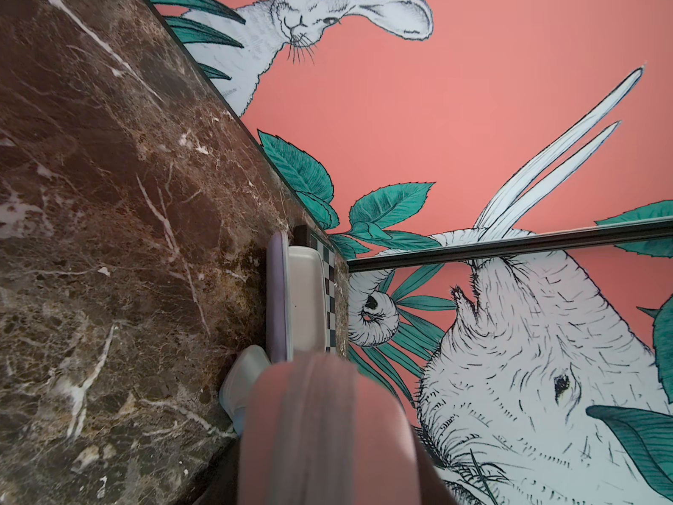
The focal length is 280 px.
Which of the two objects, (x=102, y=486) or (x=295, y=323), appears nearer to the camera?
(x=102, y=486)

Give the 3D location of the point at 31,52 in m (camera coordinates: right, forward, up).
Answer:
(-0.214, 0.184, 0.131)

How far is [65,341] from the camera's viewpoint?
18.7 centimetres

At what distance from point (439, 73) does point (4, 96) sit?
458 mm

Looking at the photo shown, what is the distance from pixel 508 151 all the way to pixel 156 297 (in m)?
0.607

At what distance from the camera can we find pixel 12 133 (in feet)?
0.557

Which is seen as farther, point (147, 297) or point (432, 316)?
point (432, 316)

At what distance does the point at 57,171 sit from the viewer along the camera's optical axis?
0.191m

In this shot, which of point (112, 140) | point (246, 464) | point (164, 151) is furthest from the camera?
point (164, 151)

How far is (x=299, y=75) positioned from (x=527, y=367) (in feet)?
2.520

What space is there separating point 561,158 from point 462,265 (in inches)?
14.12

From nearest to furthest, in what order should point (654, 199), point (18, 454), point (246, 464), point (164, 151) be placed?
point (246, 464)
point (18, 454)
point (164, 151)
point (654, 199)

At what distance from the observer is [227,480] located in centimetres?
7.9

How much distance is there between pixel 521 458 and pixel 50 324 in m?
0.839

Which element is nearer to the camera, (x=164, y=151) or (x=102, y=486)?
(x=102, y=486)

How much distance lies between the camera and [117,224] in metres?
0.229

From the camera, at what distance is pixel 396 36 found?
364 mm

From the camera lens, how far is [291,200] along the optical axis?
550mm

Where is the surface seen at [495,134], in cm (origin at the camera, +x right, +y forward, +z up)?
(27.8, 51.5, 19.5)

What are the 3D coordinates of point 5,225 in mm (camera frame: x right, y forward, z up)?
(-205, 163, 16)

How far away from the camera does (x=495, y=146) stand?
53.9 centimetres

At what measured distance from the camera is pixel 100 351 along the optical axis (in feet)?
0.681

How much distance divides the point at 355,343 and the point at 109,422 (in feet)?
2.321
